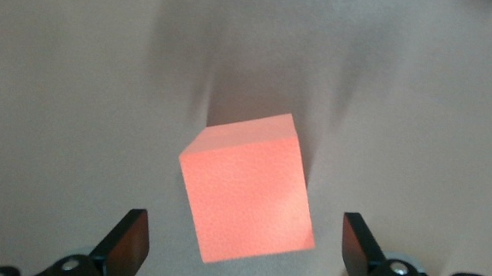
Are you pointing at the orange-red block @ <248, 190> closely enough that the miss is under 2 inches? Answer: yep
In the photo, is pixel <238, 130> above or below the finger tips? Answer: above
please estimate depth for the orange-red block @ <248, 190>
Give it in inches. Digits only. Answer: 6.5
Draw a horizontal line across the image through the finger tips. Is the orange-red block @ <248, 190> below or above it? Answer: above
